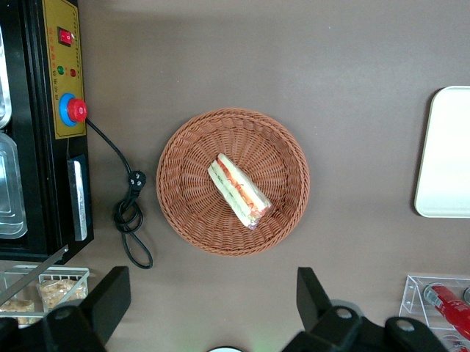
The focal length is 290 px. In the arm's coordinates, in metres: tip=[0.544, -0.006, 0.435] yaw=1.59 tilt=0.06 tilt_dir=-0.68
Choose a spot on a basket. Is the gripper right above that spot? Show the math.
Basket: at (250, 137)
Where the gripper would land: (236, 166)
Offset right in the image ≈ 0.027 m
Offset up in the image ≈ 0.050 m
Image right, in the arm's axes = (cos(yaw), sin(yaw)) = (cos(1.59), sin(1.59)) = (-0.019, 1.000)
Image up, in the arm's axes = (-sin(yaw), cos(yaw)) = (-1.000, -0.019)
Move = offset right × image right + offset up × image up = 0.027 × (-0.019, 1.000) + 0.050 × (-1.000, -0.019) = (-0.051, 0.026) m
Target = tip + move = (0.544, -0.006) + (-0.051, 0.026) = (0.493, 0.020) m
Length of the move = √((-0.051)² + 0.026²) = 0.057 m
Lined up (within 0.02 m)? 0.057 ≥ 0.02, so no
